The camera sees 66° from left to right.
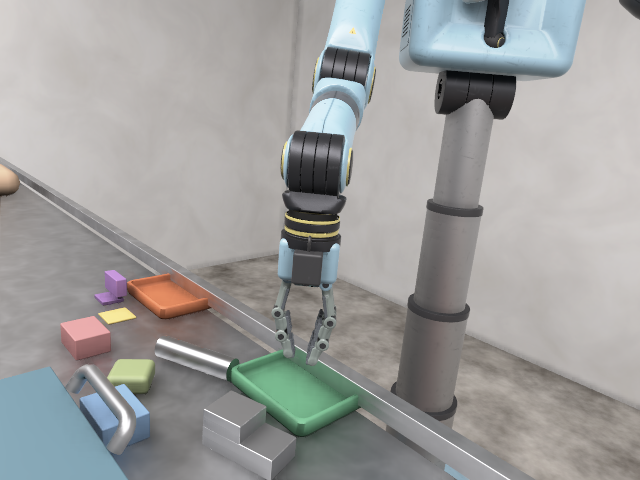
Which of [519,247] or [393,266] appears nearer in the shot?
[519,247]

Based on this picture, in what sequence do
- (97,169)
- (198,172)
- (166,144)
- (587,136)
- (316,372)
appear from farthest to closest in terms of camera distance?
(198,172)
(166,144)
(97,169)
(587,136)
(316,372)

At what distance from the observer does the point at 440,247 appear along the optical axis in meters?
1.060

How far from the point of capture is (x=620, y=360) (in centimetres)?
230.1

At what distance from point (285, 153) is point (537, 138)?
227.6cm

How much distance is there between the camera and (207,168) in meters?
3.418

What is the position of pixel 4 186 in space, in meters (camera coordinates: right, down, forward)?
(-1.053, -0.179, 1.635)

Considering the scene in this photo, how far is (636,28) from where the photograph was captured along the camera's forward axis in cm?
209.5

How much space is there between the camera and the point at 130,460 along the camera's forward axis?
21.42 inches

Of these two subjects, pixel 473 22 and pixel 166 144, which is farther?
pixel 166 144

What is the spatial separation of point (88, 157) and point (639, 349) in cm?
304.5

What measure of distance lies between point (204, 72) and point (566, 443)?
9.468 ft

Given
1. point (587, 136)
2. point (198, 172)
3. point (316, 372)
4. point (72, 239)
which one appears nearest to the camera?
point (316, 372)

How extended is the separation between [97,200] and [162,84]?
2.693 ft

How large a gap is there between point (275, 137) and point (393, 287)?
1.463m

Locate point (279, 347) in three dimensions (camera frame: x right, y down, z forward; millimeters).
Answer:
(-64, 171, 779)

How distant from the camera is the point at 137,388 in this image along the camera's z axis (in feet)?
2.144

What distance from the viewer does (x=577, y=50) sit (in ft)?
7.454

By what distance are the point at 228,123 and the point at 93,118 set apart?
0.911 meters

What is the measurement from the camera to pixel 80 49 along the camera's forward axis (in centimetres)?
269.2

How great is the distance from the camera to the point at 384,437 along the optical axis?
2.033ft

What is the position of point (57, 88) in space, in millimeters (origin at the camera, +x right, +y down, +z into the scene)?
(-1428, -824, 2665)

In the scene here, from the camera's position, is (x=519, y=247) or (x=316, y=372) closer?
(x=316, y=372)
